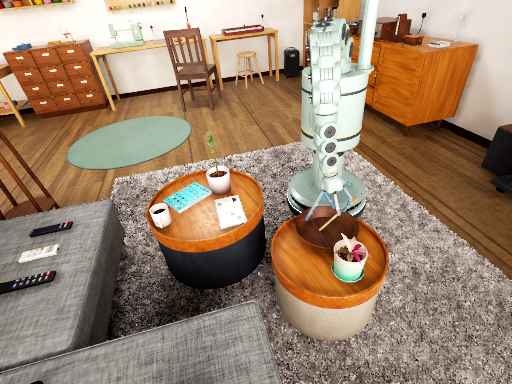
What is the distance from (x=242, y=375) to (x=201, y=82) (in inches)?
176.82

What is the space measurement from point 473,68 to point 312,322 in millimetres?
2436

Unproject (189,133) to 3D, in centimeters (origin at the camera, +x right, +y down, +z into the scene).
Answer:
(-71.8, -63.1, 304.1)

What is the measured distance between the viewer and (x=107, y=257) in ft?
4.097

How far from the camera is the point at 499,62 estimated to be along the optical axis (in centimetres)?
207.1

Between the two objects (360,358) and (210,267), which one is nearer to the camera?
(360,358)

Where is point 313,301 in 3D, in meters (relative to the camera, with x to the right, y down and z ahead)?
(0.206, 0.393, 1.011)

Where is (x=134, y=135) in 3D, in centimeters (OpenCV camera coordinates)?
(-134.8, -62.7, 312.8)

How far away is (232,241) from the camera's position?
4.120 feet

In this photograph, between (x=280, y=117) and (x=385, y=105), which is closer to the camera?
(x=385, y=105)

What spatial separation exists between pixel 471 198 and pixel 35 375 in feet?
7.558

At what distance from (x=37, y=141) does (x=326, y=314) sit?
12.105 feet

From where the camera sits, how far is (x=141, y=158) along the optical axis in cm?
266.2

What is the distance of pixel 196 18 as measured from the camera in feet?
13.290

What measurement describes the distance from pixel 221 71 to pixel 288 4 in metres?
1.400

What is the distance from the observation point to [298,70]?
4.414m

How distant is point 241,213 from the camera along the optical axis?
4.419ft

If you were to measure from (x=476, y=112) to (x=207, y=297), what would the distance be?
254.3 centimetres

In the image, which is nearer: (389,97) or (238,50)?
(389,97)

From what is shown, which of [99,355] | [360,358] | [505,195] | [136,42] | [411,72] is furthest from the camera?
[136,42]

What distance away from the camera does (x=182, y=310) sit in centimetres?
133.5

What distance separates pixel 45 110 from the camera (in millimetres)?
3814

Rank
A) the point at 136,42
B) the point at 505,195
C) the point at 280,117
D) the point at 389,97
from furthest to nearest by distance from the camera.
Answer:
the point at 136,42, the point at 280,117, the point at 389,97, the point at 505,195
